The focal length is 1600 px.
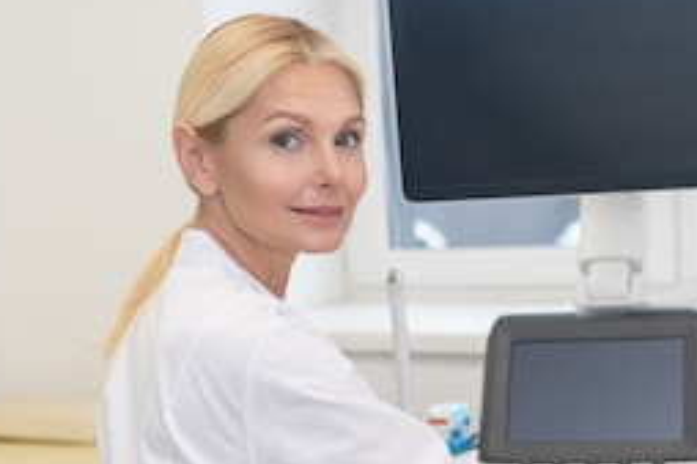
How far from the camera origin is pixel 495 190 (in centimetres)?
194

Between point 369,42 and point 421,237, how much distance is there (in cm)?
38

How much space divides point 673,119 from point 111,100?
4.18 feet

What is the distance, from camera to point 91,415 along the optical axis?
8.67 feet

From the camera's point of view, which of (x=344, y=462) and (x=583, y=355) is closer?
(x=344, y=462)

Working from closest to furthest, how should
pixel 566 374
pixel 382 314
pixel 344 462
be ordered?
pixel 344 462, pixel 566 374, pixel 382 314

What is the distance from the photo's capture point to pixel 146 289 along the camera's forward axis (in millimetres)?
1534

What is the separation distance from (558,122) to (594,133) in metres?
0.05

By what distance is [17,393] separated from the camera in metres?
3.04

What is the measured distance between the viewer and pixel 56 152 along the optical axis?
9.66 feet

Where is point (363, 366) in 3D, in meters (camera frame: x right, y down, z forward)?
(0.03, 0.23, 2.69)

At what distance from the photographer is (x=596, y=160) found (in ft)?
6.24

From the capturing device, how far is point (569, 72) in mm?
1901

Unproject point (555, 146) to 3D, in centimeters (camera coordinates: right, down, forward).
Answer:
(25, -10, 191)

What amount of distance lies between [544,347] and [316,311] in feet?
3.76

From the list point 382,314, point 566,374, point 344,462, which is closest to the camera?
point 344,462

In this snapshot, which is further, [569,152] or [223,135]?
[569,152]

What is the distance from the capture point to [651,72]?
188cm

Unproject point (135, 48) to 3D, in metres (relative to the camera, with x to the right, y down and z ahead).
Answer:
(-0.37, -0.32, 2.82)

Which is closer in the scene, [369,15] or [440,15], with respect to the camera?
[440,15]

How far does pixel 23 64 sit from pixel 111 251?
0.38 metres

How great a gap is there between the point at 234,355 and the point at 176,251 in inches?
8.0

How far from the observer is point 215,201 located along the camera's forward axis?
153 centimetres
